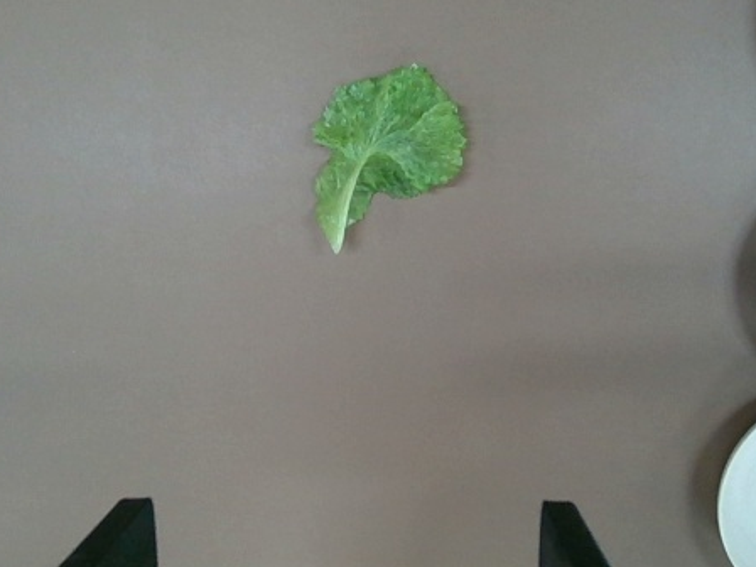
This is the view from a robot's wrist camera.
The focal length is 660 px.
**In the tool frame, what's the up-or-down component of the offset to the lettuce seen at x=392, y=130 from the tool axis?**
The lettuce seen at x=392, y=130 is 16.5 centimeters up.

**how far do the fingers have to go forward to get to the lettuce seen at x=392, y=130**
The lettuce seen at x=392, y=130 is 41.8 centimeters ahead.

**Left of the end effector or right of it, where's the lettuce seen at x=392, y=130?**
The lettuce seen at x=392, y=130? right.

